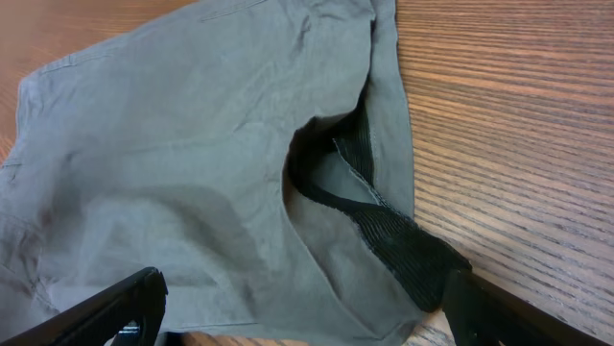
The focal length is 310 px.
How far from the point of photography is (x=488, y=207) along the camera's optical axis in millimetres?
141

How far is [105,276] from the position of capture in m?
0.23

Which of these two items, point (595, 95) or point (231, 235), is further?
point (231, 235)

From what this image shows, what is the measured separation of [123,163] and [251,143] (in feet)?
0.49

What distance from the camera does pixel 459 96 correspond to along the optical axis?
166mm

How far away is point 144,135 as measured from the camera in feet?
0.95

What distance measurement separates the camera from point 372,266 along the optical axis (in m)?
0.15

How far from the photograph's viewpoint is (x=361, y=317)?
0.477 feet

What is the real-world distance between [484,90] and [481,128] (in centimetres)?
2.2

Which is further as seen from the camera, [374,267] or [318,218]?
[318,218]

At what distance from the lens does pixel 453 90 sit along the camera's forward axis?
16.9 centimetres

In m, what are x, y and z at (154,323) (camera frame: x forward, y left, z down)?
(0.090, 0.043, 0.044)

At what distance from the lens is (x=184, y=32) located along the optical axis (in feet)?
1.07

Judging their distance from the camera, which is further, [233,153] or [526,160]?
[233,153]

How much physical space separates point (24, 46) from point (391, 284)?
0.79m

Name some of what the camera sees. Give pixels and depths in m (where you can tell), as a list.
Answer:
- shorts [174, 144]: 0.265 m
- black ribbed band [403, 244]

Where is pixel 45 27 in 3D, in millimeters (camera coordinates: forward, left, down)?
(577, 484, -269)

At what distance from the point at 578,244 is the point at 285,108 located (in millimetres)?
173
